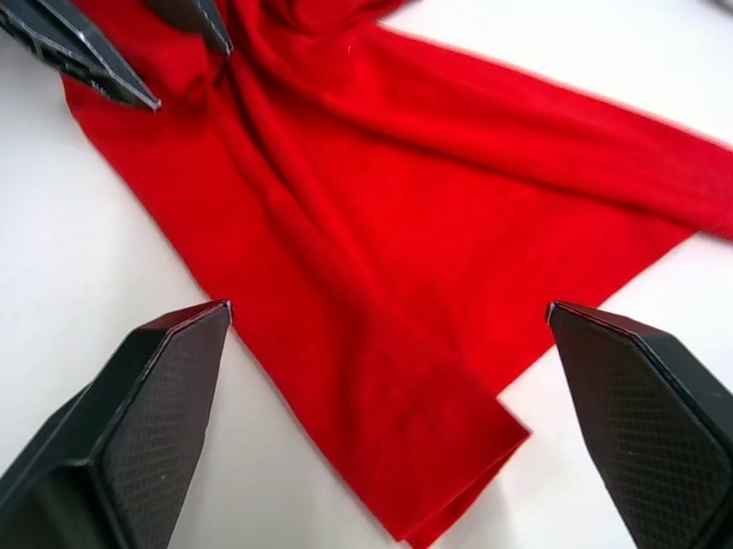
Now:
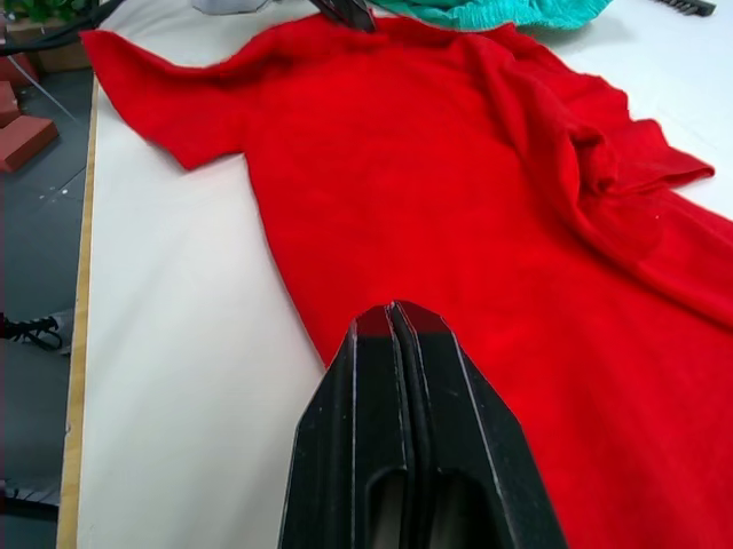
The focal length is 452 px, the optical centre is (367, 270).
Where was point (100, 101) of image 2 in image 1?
out of view
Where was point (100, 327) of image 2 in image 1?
out of view
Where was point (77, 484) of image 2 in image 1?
out of view
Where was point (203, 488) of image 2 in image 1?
out of view
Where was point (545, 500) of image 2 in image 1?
on the gripper
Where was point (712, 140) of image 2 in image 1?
out of view
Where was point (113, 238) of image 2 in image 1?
out of view
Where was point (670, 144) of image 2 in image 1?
out of view
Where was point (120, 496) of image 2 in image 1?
out of view
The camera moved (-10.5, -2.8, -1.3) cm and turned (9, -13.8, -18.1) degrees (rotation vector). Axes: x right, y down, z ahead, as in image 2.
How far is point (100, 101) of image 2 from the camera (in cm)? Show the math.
In image 1: out of view, so can't triangulate
Depth by eye ≈ 27.8 cm
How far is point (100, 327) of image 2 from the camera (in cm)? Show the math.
In image 1: out of view, so can't triangulate
Depth by eye ≈ 17.3 cm
